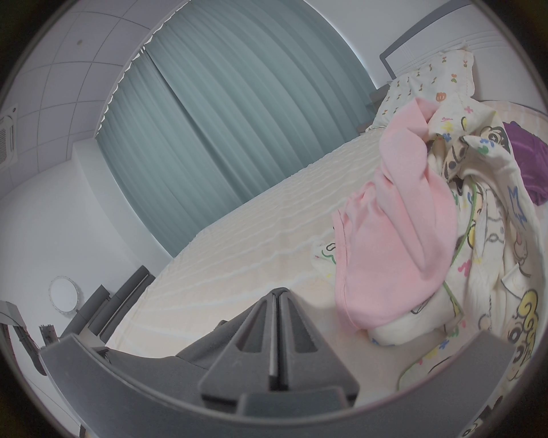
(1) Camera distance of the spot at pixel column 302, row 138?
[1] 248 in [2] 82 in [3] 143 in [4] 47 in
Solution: [4]
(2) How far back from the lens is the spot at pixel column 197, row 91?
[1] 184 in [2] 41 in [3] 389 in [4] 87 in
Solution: [2]
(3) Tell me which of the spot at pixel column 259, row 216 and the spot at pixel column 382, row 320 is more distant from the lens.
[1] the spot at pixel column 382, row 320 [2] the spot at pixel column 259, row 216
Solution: [2]
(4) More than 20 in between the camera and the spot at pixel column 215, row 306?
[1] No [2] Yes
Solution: [1]
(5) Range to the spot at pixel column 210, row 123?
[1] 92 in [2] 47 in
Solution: [2]
